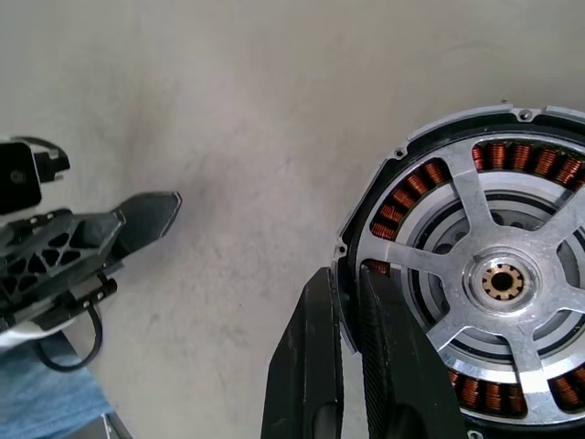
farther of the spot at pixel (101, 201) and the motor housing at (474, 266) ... spot at pixel (101, 201)
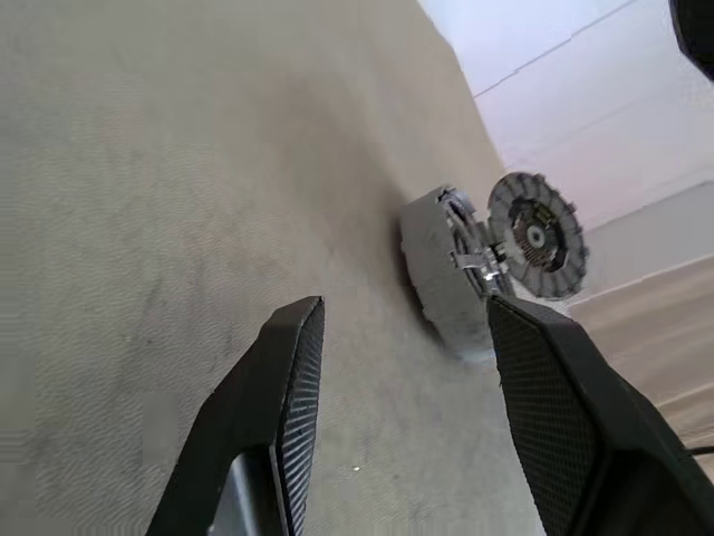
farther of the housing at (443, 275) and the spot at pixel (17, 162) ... housing at (443, 275)
